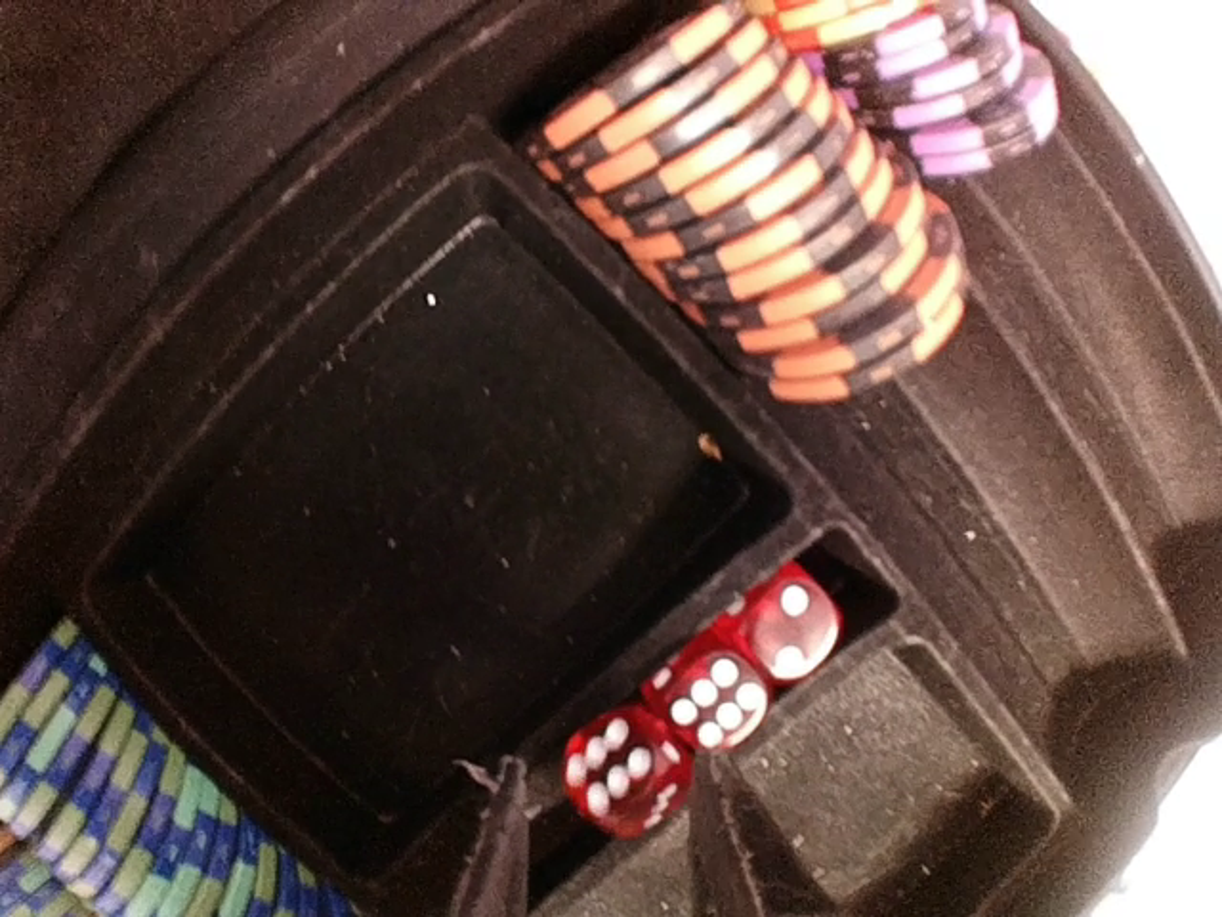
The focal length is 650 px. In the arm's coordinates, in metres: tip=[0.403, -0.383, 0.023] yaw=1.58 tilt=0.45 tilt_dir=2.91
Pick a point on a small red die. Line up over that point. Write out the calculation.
Small red die: pixel (625, 765)
Where the gripper would land: (607, 778)
Error right in the image ~ 0.003 m
Error up in the image ~ 0.004 m
Image right, in the arm's axes = (cos(yaw), sin(yaw)) = (cos(1.58), sin(1.58)) = (-0.009, 1.000)
Image up, in the arm's axes = (-sin(yaw), cos(yaw)) = (-1.000, -0.009)
Move = error right * image right + error up * image up = 0.003 * (-0.009, 1.000) + 0.004 * (-1.000, -0.009) = (-0.004, 0.003) m
New position = tip + move = (0.403, -0.383) + (-0.004, 0.003) = (0.399, -0.380) m
Distance to move = sqrt((-0.004)**2 + 0.003**2) = 0.005 m
Lined up already (within 0.02 m)? 0.005 < 0.02, so yes
